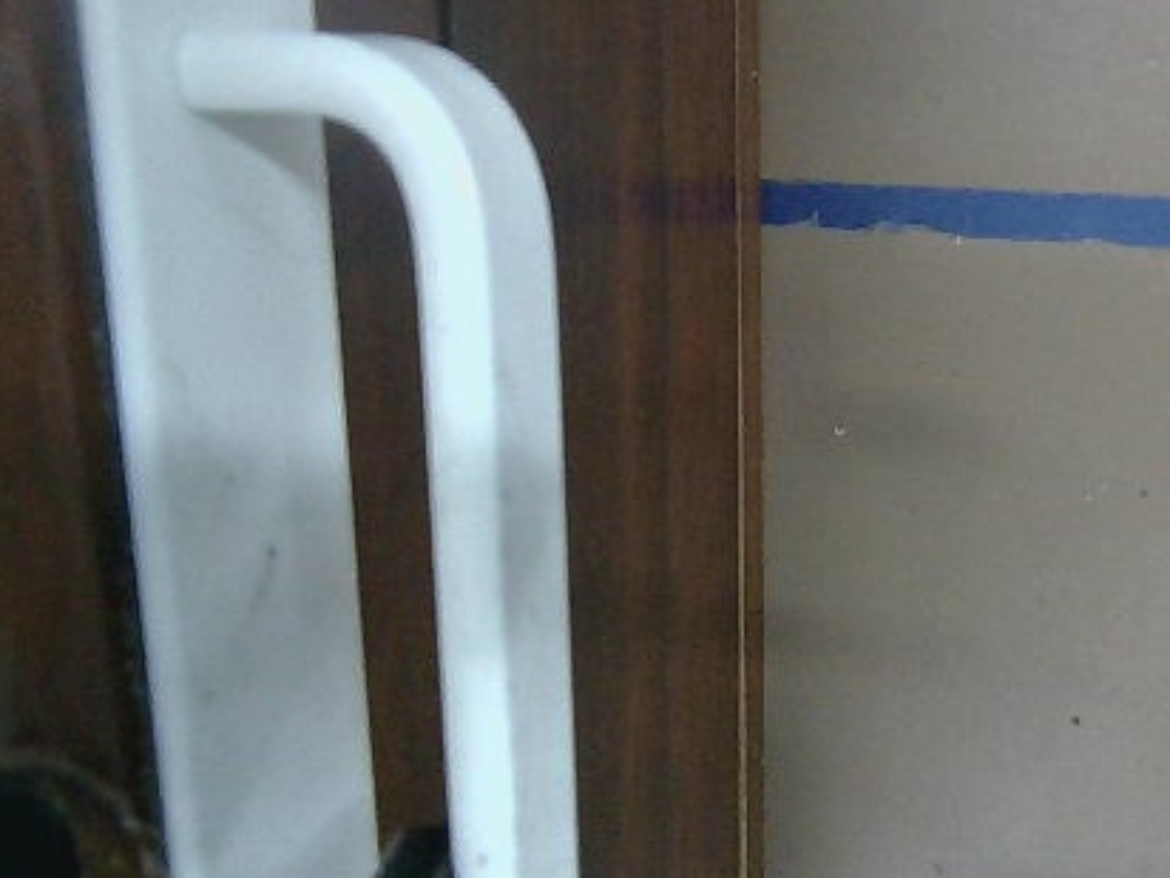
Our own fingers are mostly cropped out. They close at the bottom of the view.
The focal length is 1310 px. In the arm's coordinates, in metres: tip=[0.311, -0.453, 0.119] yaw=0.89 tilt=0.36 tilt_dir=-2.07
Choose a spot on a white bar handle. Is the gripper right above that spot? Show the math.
White bar handle: pixel (492, 535)
Where the gripper would land: (1031, 554)
Error right in the picture ≈ -0.023 m
Error up in the picture ≈ 0.049 m
Picture right, in the arm's axes = (cos(yaw), sin(yaw)) = (cos(0.89), sin(0.89)) = (0.629, 0.777)
Picture up, in the arm's axes = (-sin(yaw), cos(yaw)) = (-0.777, 0.629)
Move = error right * picture right + error up * picture up = -0.023 * (0.629, 0.777) + 0.049 * (-0.777, 0.629) = (-0.053, 0.013) m
Goal = tip + move = (0.311, -0.453) + (-0.053, 0.013) = (0.258, -0.440) m
Length of the move = sqrt((-0.053)^2 + 0.013^2) = 0.055 m
Lined up (within 0.02 m)? 0.055 >= 0.02, so no
